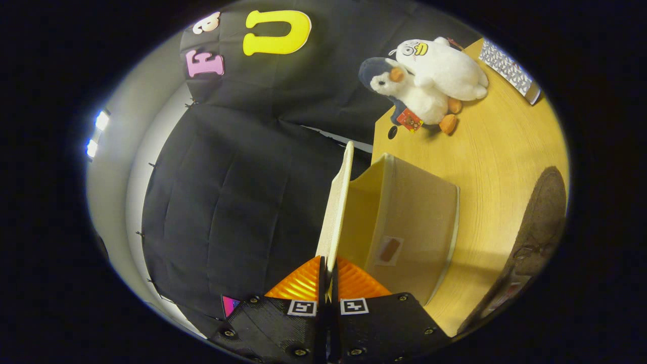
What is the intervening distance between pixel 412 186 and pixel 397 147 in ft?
1.201

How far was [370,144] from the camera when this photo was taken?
103.9 centimetres

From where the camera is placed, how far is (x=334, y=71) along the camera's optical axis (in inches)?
20.37

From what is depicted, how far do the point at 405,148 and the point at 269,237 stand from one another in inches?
31.61

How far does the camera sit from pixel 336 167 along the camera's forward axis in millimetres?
963

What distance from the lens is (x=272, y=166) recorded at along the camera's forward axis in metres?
0.894

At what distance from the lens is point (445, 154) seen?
28.9cm

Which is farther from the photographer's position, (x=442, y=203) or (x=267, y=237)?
(x=267, y=237)

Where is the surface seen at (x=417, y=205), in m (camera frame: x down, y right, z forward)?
(0.026, 0.110, 0.185)

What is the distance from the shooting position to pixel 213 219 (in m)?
0.770

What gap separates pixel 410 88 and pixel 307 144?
2.544 ft

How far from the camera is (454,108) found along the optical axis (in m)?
0.235

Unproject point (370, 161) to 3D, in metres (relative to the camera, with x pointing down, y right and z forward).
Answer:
(-0.197, 0.260, 1.024)

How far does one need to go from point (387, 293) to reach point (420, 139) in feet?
1.426

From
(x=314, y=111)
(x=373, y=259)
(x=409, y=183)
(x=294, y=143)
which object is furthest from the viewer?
(x=294, y=143)

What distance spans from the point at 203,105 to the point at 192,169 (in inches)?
23.95

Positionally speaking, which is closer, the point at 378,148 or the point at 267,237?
the point at 378,148

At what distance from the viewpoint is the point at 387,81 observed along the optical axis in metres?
0.232

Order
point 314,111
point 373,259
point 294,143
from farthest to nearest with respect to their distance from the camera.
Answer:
point 294,143
point 314,111
point 373,259

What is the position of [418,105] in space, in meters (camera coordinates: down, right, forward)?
(-0.189, 0.178, 0.258)

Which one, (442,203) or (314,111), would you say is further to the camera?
(314,111)

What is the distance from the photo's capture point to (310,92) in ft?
2.236

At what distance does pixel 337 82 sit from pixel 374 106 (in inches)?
8.17
